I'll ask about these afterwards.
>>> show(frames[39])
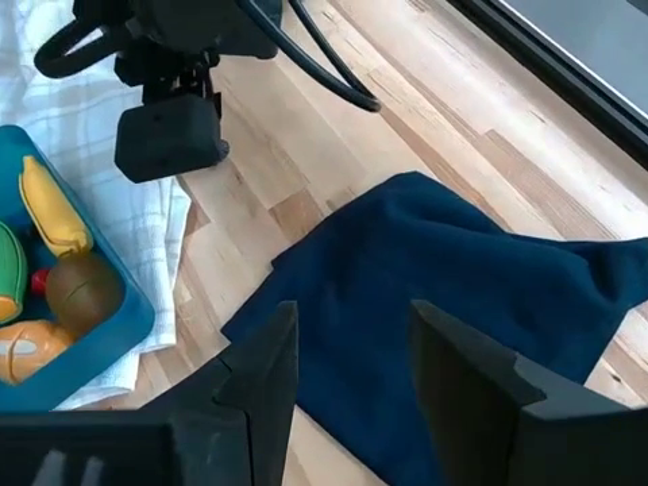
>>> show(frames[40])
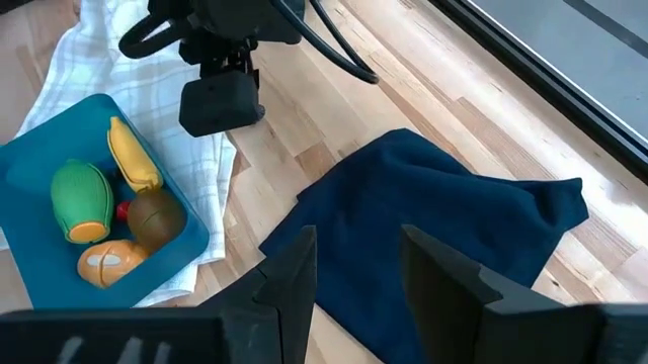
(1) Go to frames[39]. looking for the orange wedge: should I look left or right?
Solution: Left
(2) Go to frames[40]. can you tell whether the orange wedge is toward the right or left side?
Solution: Left
